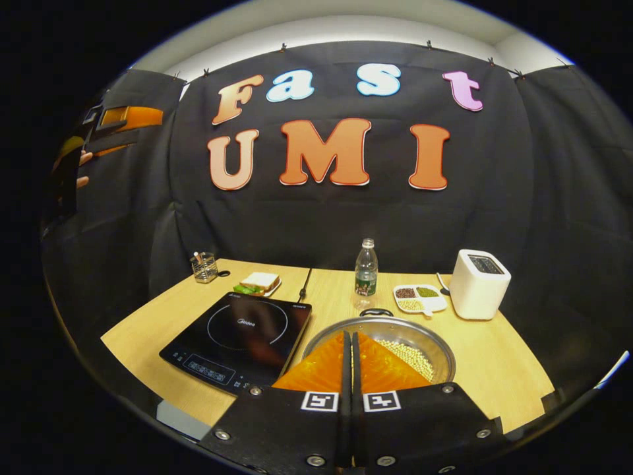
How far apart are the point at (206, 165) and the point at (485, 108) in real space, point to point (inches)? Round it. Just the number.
50

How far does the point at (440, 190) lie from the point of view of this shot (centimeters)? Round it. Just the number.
67

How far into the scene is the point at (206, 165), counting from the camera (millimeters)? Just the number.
805

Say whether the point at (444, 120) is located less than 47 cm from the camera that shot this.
No.

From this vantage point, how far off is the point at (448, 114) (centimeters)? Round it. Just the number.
57

